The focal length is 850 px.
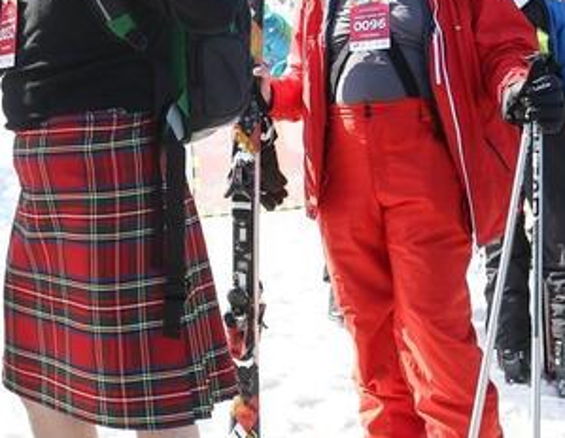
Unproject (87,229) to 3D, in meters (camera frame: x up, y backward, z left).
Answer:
(-0.03, -2.17, 0.48)

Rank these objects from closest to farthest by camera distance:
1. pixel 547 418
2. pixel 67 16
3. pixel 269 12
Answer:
pixel 67 16, pixel 547 418, pixel 269 12

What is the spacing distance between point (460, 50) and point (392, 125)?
319 mm

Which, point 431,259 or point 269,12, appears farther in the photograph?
point 269,12

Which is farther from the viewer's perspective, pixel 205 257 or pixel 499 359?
pixel 499 359

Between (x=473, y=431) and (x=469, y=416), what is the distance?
0.62 feet

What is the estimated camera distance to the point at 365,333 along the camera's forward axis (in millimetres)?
2937

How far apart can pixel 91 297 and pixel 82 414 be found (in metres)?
0.31

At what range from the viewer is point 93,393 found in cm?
219

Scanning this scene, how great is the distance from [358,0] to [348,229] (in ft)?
2.52

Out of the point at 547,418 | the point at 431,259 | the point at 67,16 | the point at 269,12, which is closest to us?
the point at 67,16

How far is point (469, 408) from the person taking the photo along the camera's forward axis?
2.65m

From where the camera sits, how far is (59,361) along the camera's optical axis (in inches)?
89.3

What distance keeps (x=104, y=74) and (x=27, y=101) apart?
214 millimetres

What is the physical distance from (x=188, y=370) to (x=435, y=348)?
0.87 m

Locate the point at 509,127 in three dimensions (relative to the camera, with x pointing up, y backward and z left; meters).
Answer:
(0.31, -2.77, -0.76)

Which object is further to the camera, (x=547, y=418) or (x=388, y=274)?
(x=547, y=418)

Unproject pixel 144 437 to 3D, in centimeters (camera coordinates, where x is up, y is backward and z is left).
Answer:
(-56, -222, 35)

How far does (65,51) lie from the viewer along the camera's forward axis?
84.6 inches

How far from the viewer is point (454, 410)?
2655 millimetres

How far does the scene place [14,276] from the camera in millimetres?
2379

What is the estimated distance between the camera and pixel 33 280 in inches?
91.6

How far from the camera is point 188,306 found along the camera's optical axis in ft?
7.27
